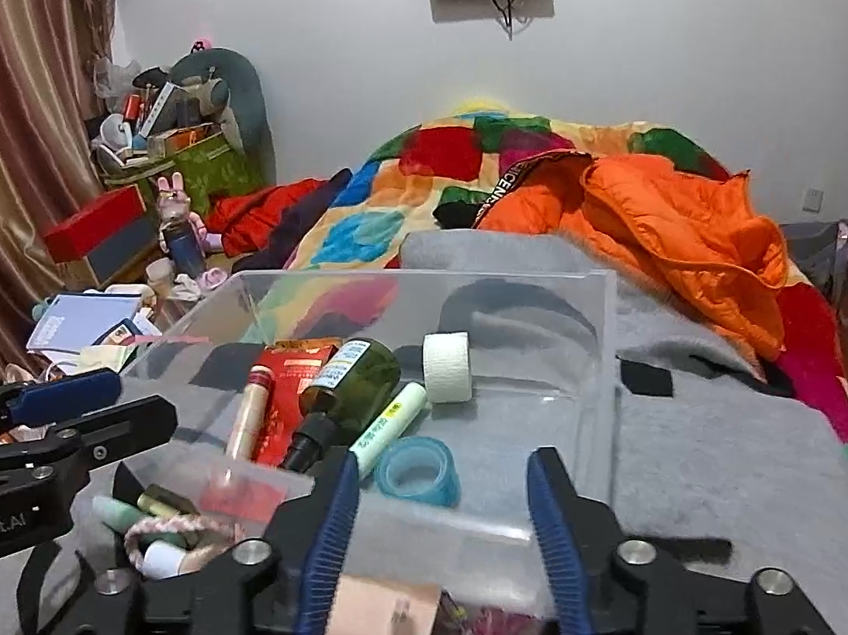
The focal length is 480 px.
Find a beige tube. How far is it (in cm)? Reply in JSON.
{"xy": [250, 411], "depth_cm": 28.1}
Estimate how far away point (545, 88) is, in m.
1.480
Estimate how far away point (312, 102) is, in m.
1.691
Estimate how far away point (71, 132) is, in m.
1.406
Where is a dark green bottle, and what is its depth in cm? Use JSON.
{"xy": [355, 376], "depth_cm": 26.1}
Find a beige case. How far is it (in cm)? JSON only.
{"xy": [382, 616], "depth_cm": 15.4}
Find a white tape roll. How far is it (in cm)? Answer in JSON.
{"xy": [448, 357], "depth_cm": 26.6}
